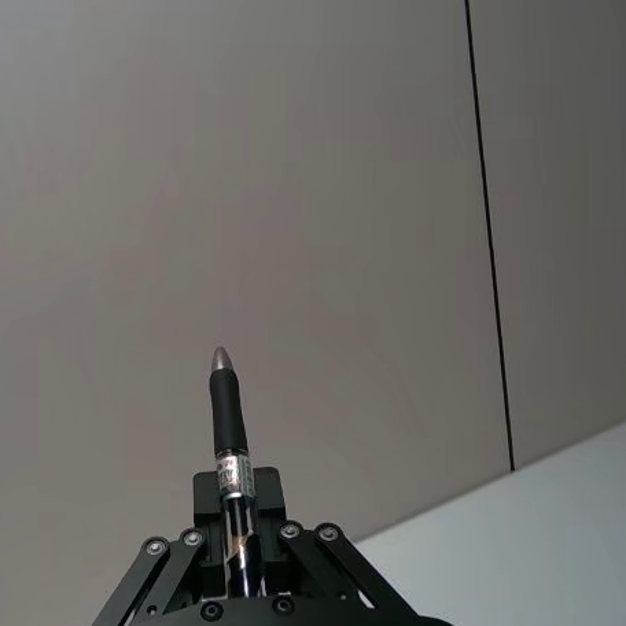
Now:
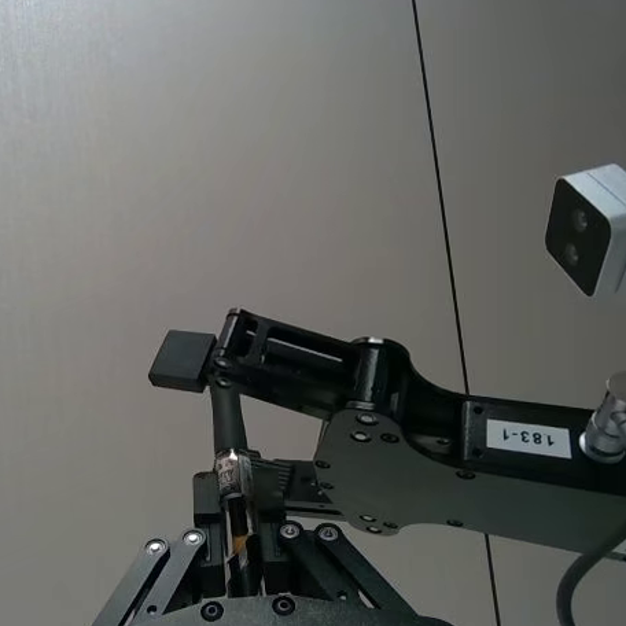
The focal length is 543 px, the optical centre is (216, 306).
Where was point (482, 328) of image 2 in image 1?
[503, 98]
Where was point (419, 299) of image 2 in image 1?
[431, 67]
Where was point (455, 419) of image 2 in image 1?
moved
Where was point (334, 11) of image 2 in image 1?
out of view
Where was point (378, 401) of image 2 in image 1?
moved
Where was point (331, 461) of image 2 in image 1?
moved
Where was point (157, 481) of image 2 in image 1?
[152, 276]
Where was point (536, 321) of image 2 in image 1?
[566, 88]
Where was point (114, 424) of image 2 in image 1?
[100, 221]
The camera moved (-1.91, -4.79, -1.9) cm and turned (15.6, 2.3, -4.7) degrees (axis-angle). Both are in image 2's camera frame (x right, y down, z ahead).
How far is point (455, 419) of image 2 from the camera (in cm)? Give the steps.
Match in image 1: it moved, so can't triangulate
Estimated depth ≈ 15.1 cm
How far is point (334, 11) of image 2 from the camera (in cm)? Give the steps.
Match in image 1: out of view, so can't triangulate
Estimated depth ≈ 47.9 cm
